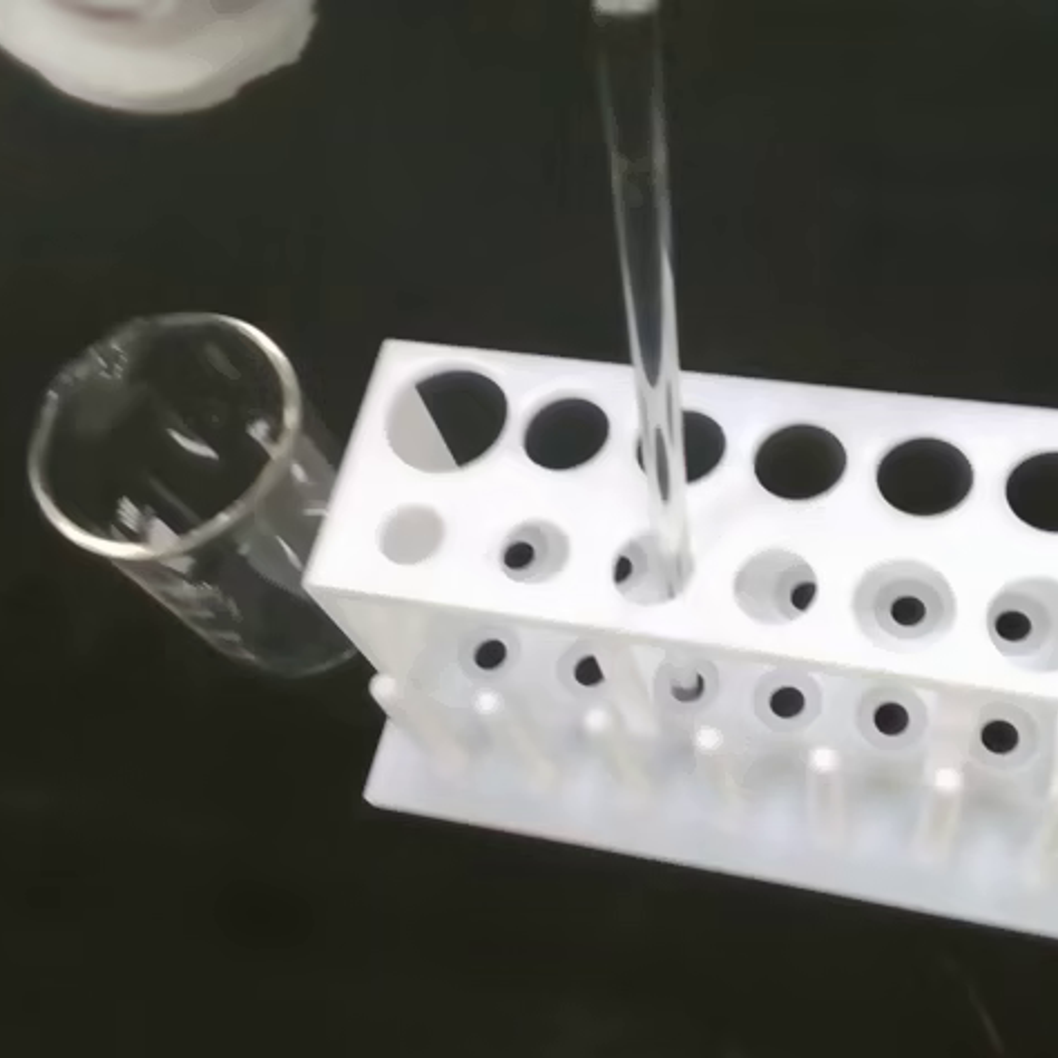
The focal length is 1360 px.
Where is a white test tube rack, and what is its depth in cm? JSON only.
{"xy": [980, 648], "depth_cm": 28.9}
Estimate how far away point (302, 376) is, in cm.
45.6
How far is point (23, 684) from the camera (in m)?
0.418
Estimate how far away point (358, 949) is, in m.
0.369
